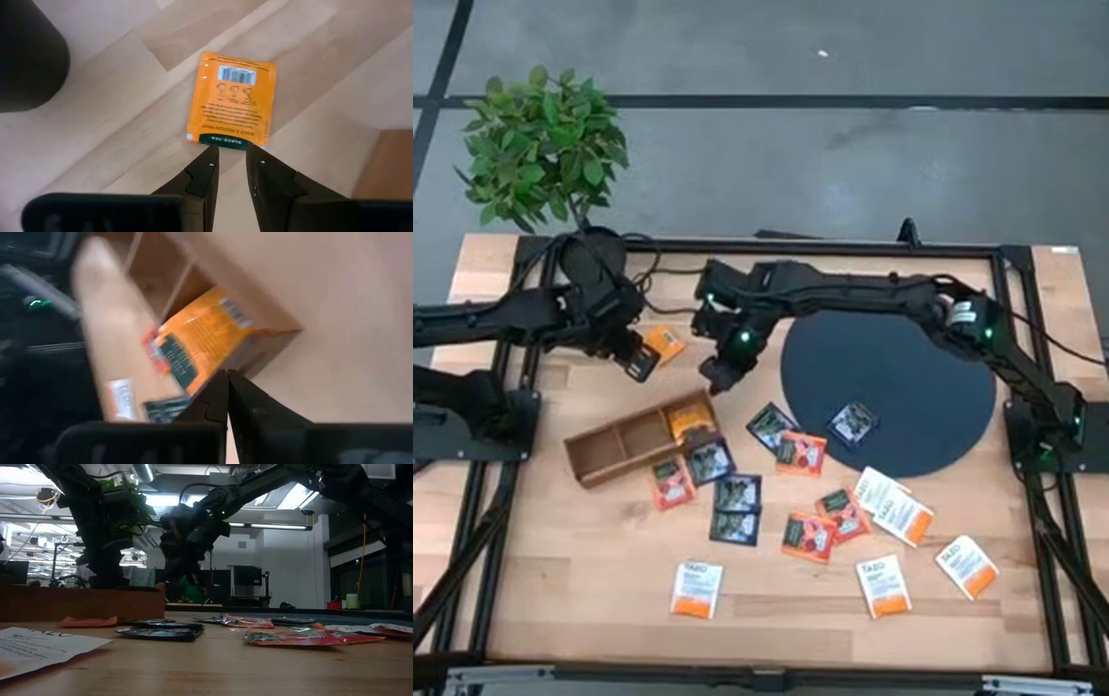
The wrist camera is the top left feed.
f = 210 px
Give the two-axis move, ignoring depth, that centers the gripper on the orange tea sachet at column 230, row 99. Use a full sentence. The alignment correction needed for the orange tea sachet at column 230, row 99 in the end effector's frame is 0.7 cm to the right and 1.3 cm up.
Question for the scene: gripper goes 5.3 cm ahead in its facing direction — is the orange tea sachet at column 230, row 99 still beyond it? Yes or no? Yes
